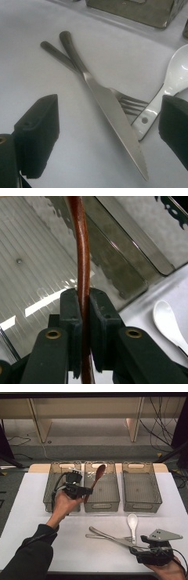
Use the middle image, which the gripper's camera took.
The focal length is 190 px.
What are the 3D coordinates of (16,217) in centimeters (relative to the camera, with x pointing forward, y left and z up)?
(27.6, 11.8, 11.2)

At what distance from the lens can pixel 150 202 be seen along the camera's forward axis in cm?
36.0

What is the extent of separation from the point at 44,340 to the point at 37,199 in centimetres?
30.7

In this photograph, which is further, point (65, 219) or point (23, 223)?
point (65, 219)

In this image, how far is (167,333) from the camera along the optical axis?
29.8 cm

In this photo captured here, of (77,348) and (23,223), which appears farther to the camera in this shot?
(23,223)

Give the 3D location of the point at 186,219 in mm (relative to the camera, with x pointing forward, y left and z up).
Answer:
(332, -149, 114)

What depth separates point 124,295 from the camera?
10.91 inches

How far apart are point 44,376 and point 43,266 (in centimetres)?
22.3

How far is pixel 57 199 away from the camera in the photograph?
329 millimetres

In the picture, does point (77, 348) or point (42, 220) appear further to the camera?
point (42, 220)

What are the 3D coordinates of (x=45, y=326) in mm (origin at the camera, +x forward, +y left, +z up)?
(222, 58, -44)

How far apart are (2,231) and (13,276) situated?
7.6cm

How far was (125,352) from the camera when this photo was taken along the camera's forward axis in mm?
64

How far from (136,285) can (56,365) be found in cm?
18.8

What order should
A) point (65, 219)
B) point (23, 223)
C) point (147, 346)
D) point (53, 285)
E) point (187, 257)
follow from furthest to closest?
point (187, 257) → point (65, 219) → point (23, 223) → point (53, 285) → point (147, 346)

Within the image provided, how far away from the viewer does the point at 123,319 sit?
0.910 ft

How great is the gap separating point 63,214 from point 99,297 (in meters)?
0.263

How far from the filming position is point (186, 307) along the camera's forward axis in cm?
34.5

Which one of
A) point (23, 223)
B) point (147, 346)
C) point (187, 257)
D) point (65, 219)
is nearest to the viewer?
point (147, 346)

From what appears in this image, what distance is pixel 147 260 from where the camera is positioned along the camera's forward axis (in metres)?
0.231

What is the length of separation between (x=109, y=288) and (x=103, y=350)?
0.670 feet

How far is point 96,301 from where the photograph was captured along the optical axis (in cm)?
9.1
